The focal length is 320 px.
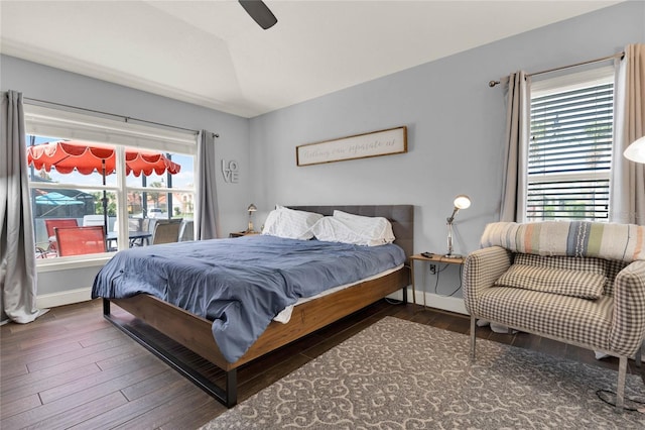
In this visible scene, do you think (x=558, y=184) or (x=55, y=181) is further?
(x=55, y=181)

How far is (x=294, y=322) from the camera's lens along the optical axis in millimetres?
2049

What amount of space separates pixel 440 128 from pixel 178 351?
10.1ft

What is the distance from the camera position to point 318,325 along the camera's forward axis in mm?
2273

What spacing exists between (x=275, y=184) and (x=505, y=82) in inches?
126

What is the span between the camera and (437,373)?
1.95 m

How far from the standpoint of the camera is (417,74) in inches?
132

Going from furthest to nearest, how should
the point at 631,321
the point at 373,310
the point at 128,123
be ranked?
the point at 128,123 → the point at 373,310 → the point at 631,321

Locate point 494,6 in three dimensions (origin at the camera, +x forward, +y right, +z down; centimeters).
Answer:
(254, 138, -167)

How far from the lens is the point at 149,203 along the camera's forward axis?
4176 millimetres

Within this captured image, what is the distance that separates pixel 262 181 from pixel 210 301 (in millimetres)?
3459

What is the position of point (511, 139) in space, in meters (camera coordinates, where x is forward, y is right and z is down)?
(2.67, 1.59, -0.63)

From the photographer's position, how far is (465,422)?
152 cm

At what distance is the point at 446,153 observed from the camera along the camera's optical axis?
10.5ft

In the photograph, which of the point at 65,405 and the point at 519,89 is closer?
the point at 65,405

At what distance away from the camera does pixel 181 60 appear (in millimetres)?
3492

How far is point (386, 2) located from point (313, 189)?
2321mm

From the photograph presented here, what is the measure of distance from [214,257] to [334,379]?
130 centimetres

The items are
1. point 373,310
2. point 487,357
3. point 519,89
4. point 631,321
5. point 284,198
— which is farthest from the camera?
point 284,198

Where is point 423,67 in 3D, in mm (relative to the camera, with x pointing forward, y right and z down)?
(3322, 1063, -1550)

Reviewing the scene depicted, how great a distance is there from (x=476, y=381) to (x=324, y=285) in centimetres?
108

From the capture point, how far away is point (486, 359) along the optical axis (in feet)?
6.99

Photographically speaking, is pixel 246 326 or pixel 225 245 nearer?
pixel 246 326
